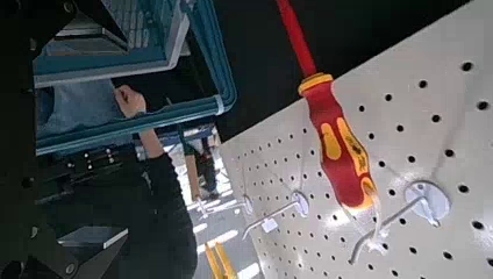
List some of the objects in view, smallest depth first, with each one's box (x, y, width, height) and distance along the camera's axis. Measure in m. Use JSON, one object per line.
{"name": "red and yellow screwdriver", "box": [276, 0, 101, 209], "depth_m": 0.168}
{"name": "white pegboard", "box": [221, 0, 272, 279], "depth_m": 0.204}
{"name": "metal pegboard hook", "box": [349, 181, 101, 83], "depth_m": 0.214}
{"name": "blue plastic crate", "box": [36, 0, 201, 155], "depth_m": 0.219}
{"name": "blue plastic crate", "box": [34, 0, 154, 87], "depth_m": 0.351}
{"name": "metal pegboard hook", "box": [242, 191, 67, 48], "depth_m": 0.363}

